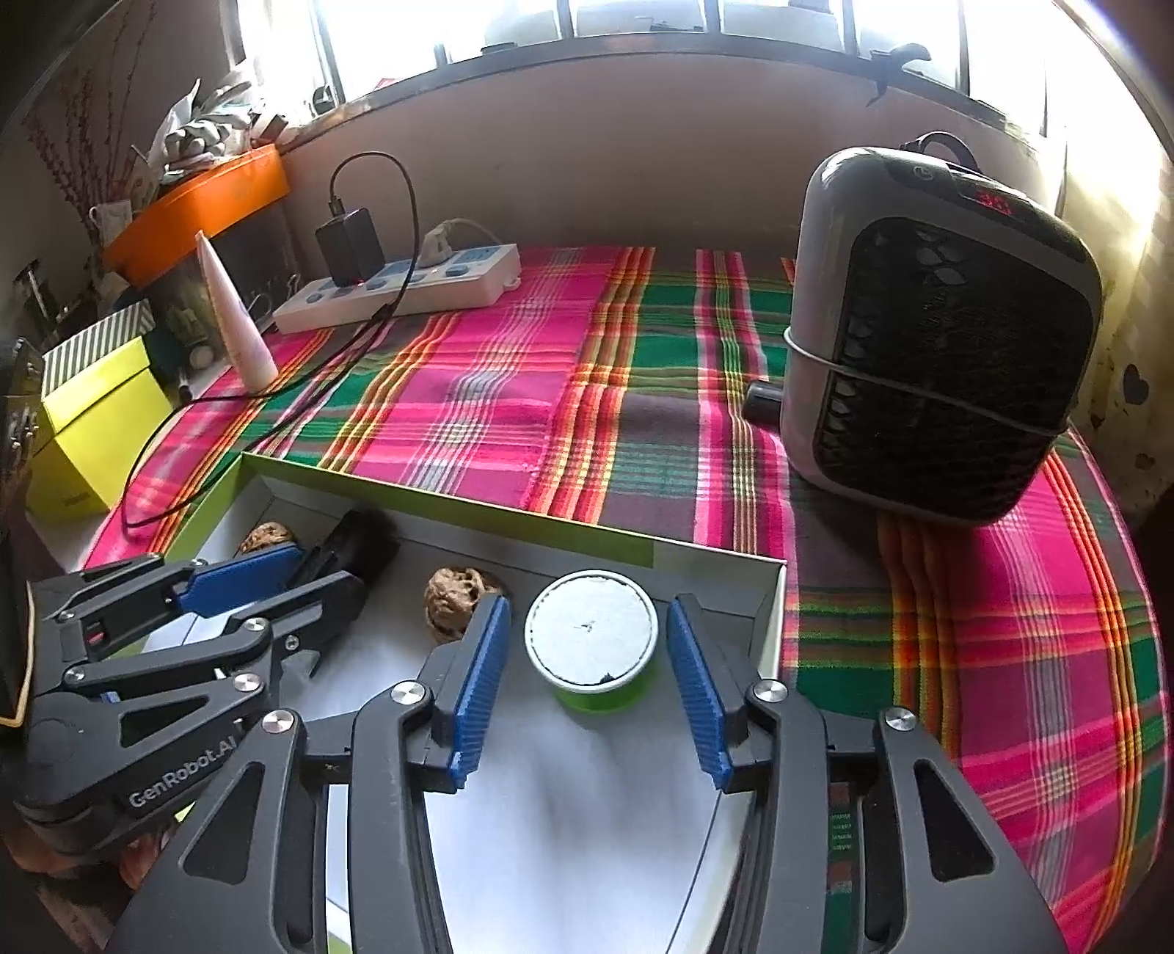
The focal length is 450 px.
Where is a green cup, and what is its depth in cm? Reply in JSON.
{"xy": [591, 639], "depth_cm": 10.7}
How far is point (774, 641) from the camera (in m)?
0.099
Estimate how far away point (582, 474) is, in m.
0.189
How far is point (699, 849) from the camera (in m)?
0.092
